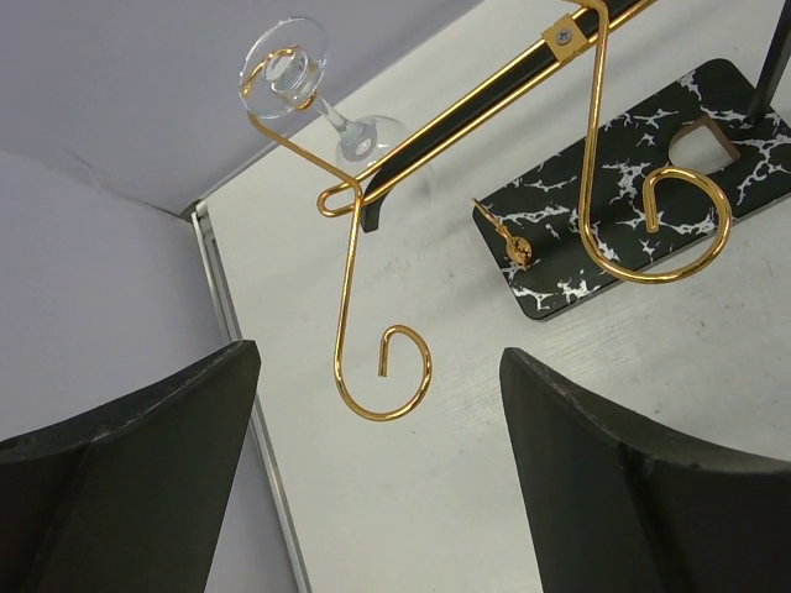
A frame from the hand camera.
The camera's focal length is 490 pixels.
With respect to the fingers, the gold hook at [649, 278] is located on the right.
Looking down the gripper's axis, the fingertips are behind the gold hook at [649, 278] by 0.058 m.
